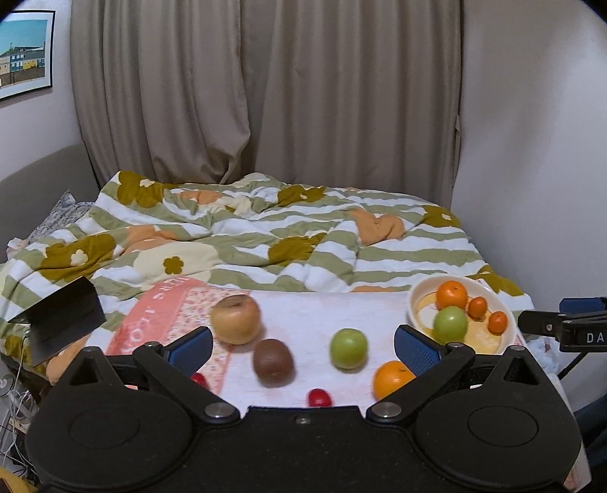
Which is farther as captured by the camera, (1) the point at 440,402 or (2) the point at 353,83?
(2) the point at 353,83

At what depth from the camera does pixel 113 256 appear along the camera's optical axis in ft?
2.842

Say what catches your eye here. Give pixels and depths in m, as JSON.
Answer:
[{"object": "green apple", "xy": [450, 325], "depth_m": 0.363}, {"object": "dark card", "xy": [65, 314], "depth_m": 0.623}, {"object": "brown kiwi", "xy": [273, 363], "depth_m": 0.326}, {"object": "tan apple", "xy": [236, 319], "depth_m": 0.360}, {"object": "cream bowl", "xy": [505, 309], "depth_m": 0.400}, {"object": "striped floral duvet", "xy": [265, 235], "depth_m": 0.968}]

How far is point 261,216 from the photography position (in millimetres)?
1138

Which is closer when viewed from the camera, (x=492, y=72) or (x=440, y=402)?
(x=440, y=402)

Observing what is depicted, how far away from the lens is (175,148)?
50.78 inches

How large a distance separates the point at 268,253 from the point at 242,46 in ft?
3.518

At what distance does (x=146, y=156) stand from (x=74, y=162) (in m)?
0.460

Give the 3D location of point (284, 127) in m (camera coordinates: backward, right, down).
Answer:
(-1.341, -0.099, -0.705)

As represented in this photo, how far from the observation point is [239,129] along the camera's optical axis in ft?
4.058

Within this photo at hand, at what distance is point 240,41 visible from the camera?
3.297ft

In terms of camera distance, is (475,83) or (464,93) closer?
(475,83)

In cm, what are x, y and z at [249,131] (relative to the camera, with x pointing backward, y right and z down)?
(-127.3, -26.5, -65.3)

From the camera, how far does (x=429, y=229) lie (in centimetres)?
105.8

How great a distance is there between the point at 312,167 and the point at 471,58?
107.8 cm

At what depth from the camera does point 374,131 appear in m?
1.350

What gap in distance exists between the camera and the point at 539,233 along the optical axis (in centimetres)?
72.9

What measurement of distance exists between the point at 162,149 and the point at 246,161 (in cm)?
47.1
